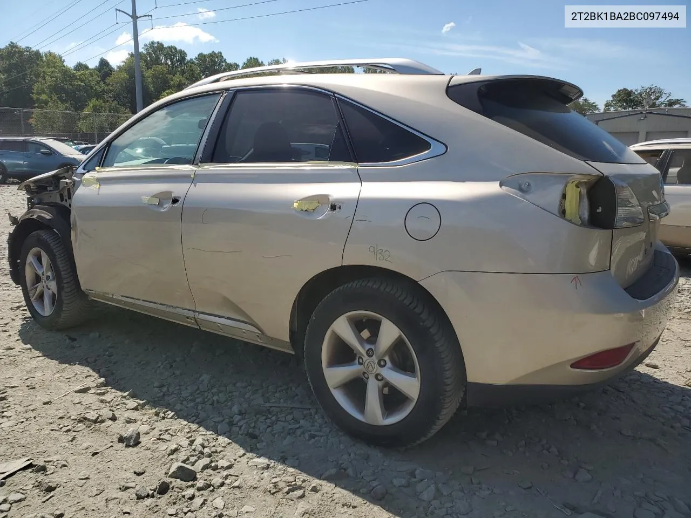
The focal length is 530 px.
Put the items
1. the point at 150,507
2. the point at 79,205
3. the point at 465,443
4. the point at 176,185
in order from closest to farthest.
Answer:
the point at 150,507 < the point at 465,443 < the point at 176,185 < the point at 79,205

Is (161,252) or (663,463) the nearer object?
(663,463)

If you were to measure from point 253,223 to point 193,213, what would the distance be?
456mm

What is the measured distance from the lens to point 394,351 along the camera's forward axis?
7.98 feet

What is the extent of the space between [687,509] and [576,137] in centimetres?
159

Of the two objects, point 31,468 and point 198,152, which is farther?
point 198,152

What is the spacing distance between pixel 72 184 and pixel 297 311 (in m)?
2.28

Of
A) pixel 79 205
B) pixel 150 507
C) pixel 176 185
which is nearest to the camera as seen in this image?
pixel 150 507

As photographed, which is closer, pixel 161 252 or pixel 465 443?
pixel 465 443

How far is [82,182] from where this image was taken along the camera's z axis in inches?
150

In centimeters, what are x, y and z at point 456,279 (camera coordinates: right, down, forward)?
(45, 8, 212)

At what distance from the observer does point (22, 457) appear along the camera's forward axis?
2521mm

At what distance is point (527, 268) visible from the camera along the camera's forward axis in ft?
6.61

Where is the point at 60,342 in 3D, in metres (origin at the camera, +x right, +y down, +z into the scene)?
(-2.13, 0.62, 3.97)

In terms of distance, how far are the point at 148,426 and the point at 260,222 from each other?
1.24 m

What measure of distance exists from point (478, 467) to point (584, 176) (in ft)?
4.46

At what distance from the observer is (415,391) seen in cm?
230

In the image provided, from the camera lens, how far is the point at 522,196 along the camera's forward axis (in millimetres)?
2059

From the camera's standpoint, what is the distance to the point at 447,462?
2.46 meters

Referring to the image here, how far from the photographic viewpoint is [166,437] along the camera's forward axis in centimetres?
269

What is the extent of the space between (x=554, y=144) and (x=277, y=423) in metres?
1.92

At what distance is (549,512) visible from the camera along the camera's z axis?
211cm

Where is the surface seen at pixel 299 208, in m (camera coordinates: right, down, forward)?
(-0.22, -0.24, 2.55)
